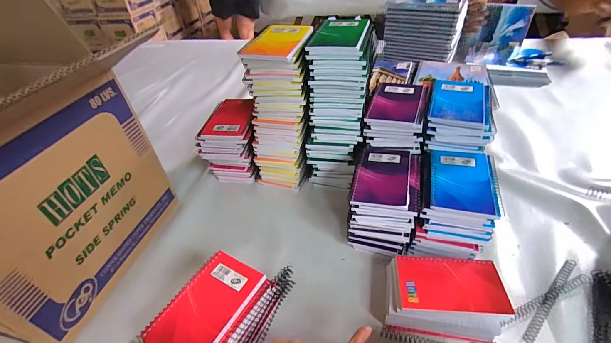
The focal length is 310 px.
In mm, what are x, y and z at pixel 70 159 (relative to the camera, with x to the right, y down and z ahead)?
(-312, -16, 409)

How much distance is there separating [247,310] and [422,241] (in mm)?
279

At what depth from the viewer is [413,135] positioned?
50.9 cm

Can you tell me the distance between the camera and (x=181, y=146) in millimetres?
781

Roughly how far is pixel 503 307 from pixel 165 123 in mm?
887

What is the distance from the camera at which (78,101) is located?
0.41m

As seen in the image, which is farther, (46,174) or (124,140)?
(124,140)

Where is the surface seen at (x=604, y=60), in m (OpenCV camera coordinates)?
(0.894, -0.333, 0.917)

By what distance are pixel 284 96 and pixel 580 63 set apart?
3.221ft

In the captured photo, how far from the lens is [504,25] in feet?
3.24

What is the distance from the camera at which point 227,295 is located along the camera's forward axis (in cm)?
37.4

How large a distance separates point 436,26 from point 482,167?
1.896 ft

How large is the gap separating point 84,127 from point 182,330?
0.30 metres

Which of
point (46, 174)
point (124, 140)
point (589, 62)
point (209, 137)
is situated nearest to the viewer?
point (46, 174)

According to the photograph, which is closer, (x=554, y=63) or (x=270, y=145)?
(x=270, y=145)

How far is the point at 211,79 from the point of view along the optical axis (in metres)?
1.18

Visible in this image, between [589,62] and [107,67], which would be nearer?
[107,67]

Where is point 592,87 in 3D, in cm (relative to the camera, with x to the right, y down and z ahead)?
(76.5, -22.3, 81.8)

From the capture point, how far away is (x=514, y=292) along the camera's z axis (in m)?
0.44

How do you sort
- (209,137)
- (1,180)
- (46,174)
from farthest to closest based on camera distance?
(209,137)
(46,174)
(1,180)

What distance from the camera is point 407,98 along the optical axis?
1.771 ft

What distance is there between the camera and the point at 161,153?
2.435ft

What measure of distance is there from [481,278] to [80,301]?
0.56m
